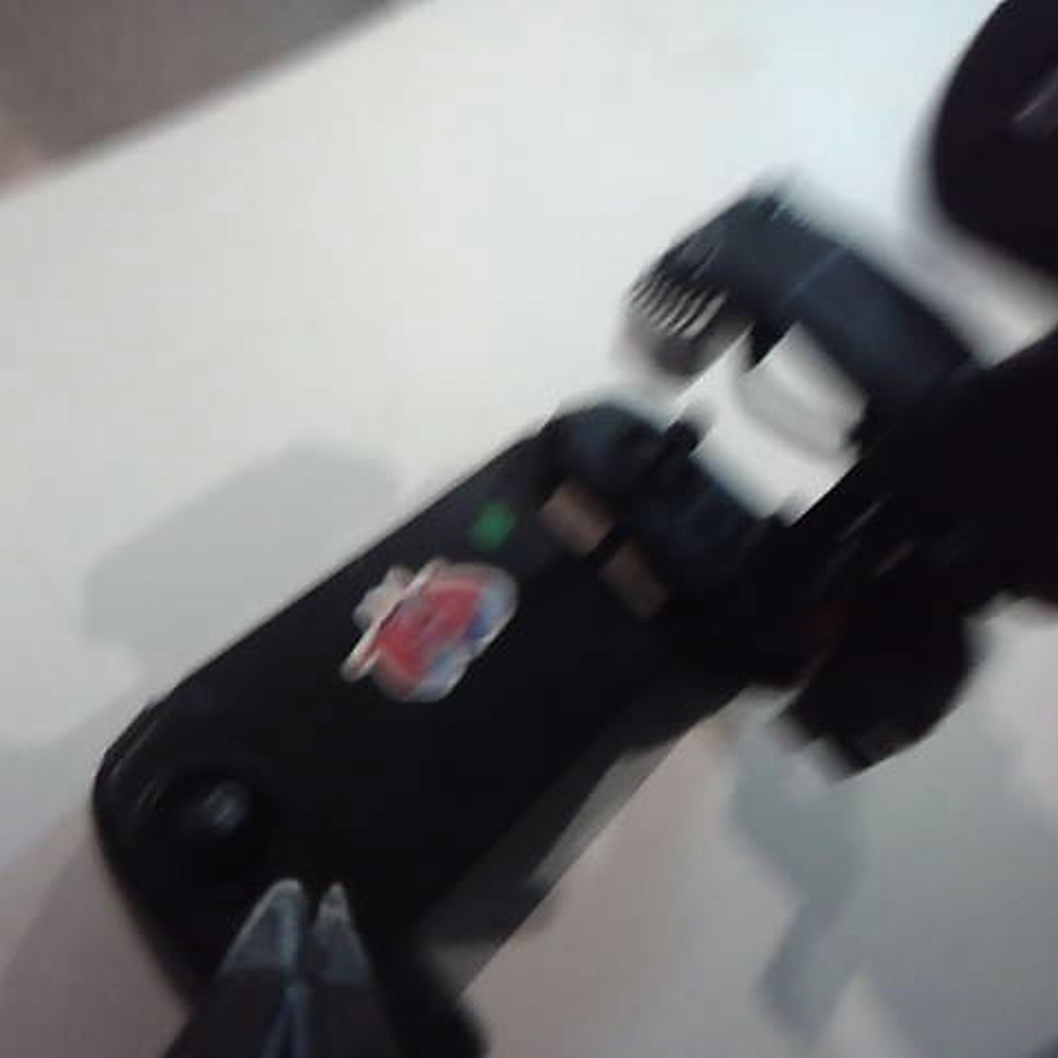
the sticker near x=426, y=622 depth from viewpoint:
26.7 centimeters
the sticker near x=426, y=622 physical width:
3.1 centimeters
